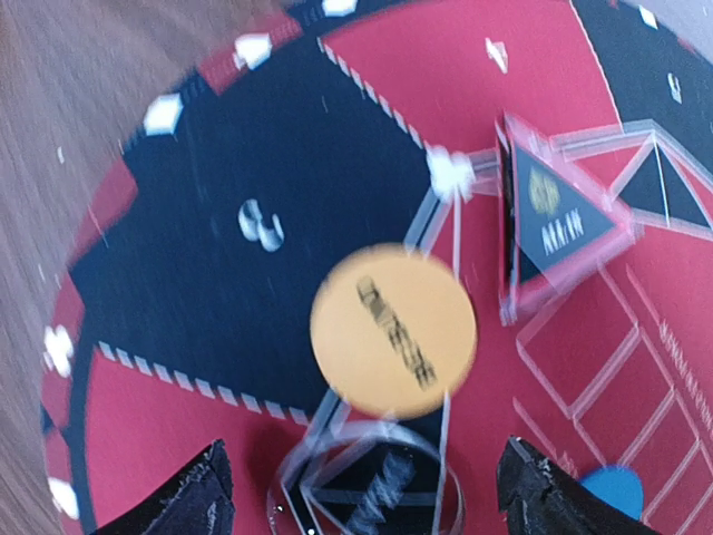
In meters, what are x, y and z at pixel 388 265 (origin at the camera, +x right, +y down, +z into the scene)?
(0.008, 0.000, 0.111)

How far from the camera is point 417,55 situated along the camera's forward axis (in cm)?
12.8

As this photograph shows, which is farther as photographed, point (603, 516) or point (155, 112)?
point (155, 112)

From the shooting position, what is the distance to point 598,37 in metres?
0.140

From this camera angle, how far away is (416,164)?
0.121m

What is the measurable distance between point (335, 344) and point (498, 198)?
0.235 ft

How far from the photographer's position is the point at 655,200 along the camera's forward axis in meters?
0.127

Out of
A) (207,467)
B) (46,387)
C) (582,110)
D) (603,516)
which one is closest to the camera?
(603,516)

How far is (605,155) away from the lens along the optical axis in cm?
12.8

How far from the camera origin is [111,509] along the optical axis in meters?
0.095

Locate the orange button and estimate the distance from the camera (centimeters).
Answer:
(392, 331), 10.9 centimeters

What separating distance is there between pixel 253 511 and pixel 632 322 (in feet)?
0.493

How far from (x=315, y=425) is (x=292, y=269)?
48mm

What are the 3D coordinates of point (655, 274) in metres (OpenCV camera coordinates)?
(0.119, 0.004, 0.122)

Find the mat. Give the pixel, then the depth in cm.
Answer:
[223,167], 11.7 cm

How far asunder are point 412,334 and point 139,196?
101mm

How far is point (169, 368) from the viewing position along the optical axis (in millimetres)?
106

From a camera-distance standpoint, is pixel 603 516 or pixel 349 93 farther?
pixel 349 93

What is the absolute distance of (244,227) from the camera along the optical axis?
0.114 m
